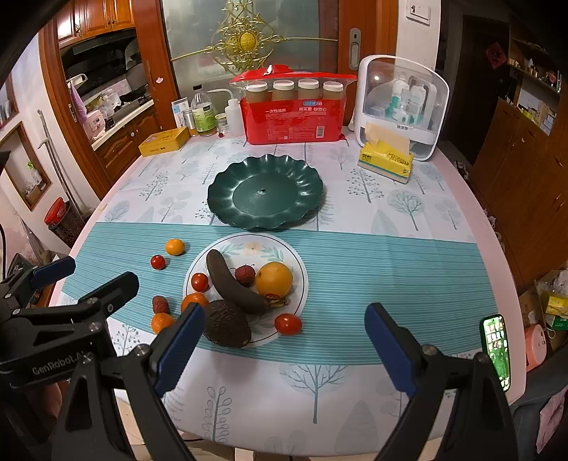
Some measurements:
Q: For this image, determine the depth of the surface at (170,321). I need it in cm. Roughly is fine.
A: approx. 27 cm
Q: In this picture, how far from the camera is the surface at (209,127) (cm)? Roughly is fine.
A: approx. 65 cm
Q: What's the spatial distance between the surface at (271,115) and the surface at (384,95) (cm)? Roughly is fine.
A: approx. 35 cm
